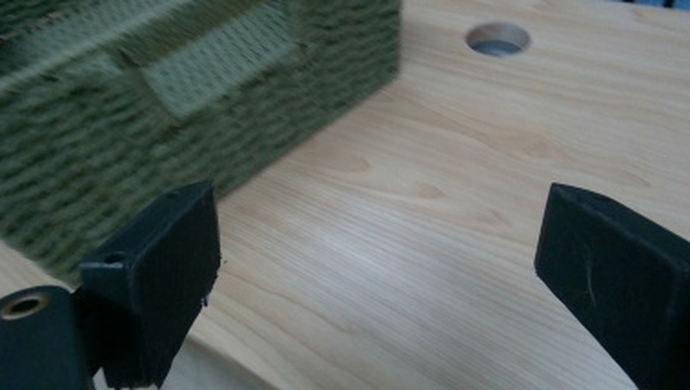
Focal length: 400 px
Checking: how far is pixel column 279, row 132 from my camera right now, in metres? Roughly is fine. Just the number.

0.25

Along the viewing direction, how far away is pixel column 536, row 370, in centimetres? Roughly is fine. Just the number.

17

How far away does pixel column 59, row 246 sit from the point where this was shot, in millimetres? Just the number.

190

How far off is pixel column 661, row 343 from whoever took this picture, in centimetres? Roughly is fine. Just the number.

7

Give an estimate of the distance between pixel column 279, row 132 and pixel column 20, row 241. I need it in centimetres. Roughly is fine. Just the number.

14

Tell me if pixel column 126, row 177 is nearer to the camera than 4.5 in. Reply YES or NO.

NO.

